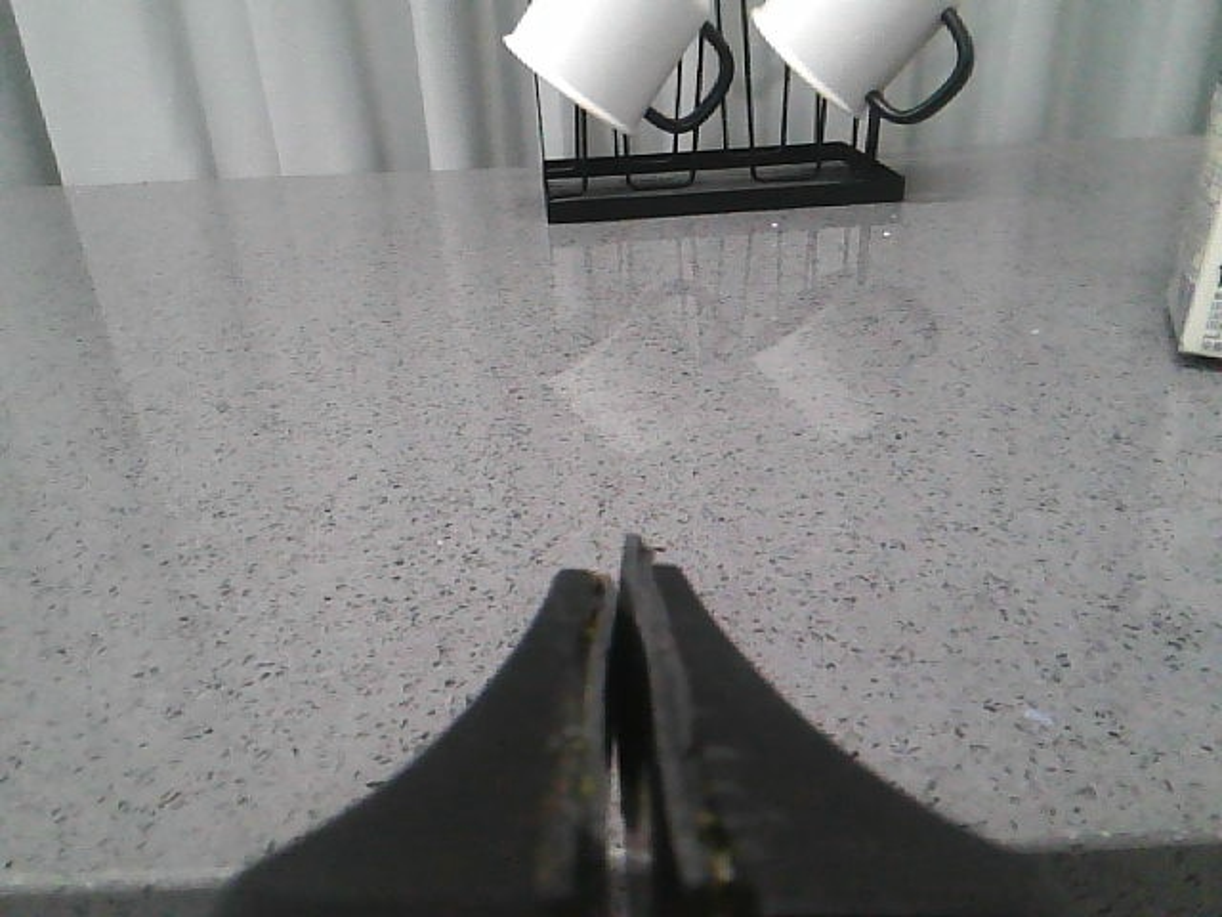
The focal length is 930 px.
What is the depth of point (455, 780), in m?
0.07
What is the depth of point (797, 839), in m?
0.06
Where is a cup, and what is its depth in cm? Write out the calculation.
Position in the image: (846, 46)
Opposite edges: (785, 62), (972, 62)
Size in the image = 972 - 785 = 187 px
Actual size ~ 10.3 cm
Distance = focal length * actual size / size in the image = 930 * 10.3 / 187 = 51.2 cm
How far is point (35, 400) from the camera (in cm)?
37.5
